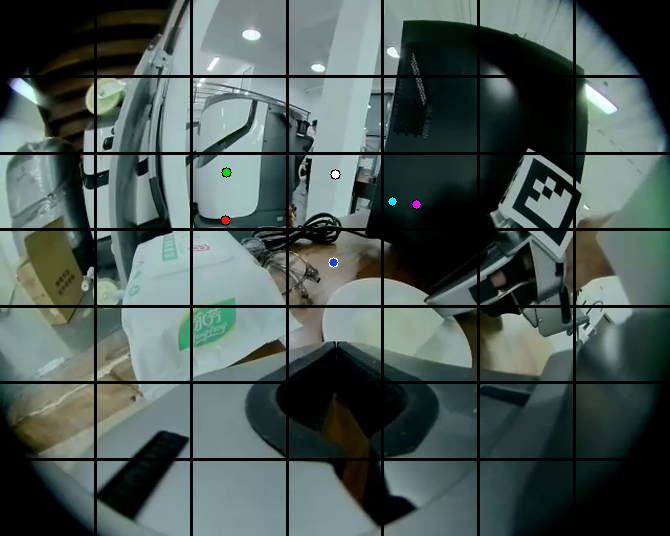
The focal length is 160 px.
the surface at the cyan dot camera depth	11.4 inches
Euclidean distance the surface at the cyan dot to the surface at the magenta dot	1.8 inches
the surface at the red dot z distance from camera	39.9 inches
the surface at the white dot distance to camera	41.4 inches
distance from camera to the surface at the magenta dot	10.6 inches
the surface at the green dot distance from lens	33.2 inches
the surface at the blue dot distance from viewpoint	10.4 inches
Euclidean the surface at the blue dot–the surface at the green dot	44.1 inches
